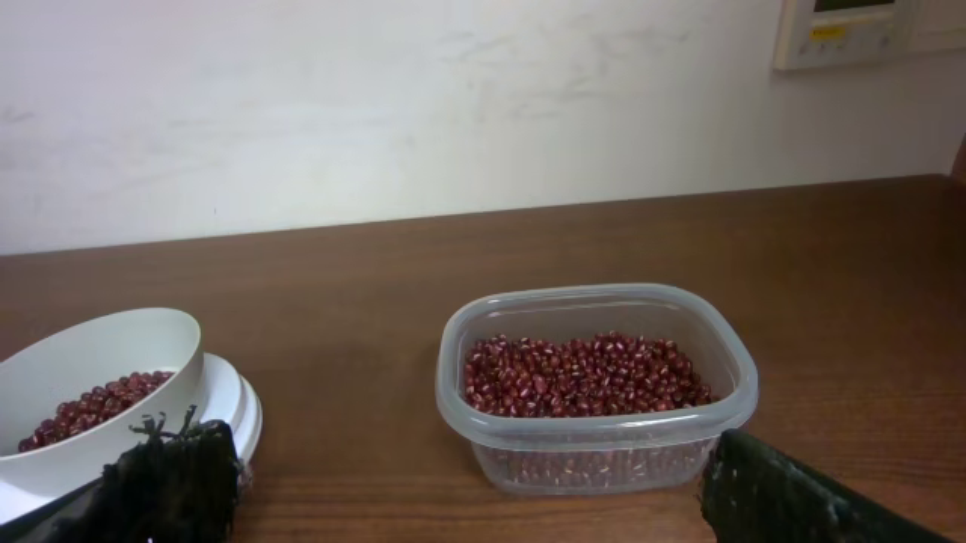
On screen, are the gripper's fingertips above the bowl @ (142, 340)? No.
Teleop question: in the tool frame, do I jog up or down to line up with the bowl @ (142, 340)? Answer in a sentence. To aim directly at the bowl @ (142, 340), the end effector must shift, in its own frame, down.
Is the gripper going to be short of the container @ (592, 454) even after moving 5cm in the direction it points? yes
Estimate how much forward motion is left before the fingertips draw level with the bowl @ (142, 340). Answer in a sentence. In the pointing direction, the distance still to close between the jaws and the bowl @ (142, 340) is 20.1cm.
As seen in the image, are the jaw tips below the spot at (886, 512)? No.
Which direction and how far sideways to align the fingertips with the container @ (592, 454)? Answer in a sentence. Lining my fingers up with the container @ (592, 454) takes a sideways move of 5.4cm right.
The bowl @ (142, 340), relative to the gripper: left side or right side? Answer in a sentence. The lateral correction needed for the bowl @ (142, 340) is to the left.
